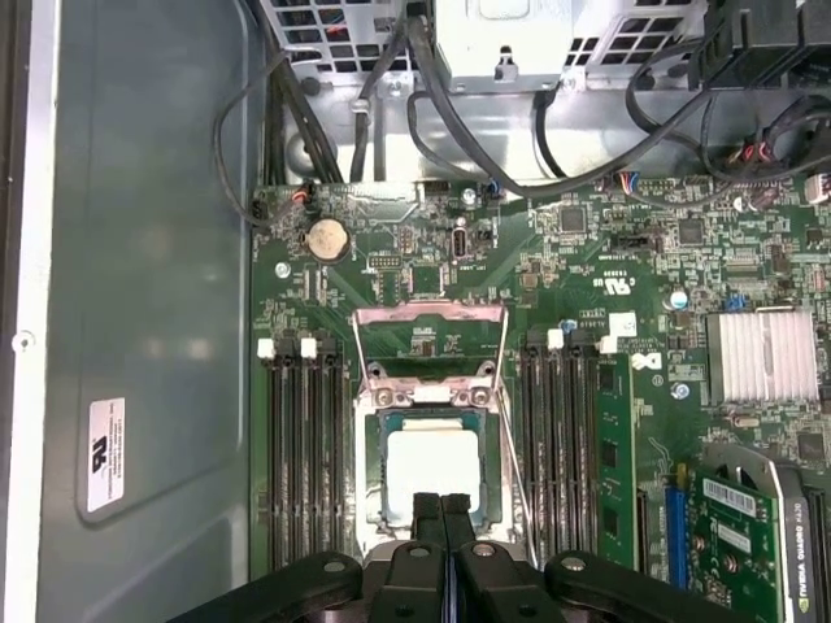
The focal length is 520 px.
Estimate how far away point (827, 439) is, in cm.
24.5
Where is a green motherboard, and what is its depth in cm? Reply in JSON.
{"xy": [604, 291], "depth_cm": 25.4}
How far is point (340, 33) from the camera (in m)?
0.241
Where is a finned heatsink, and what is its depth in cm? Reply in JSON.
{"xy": [762, 353], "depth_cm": 23.9}
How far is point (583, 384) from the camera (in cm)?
24.7
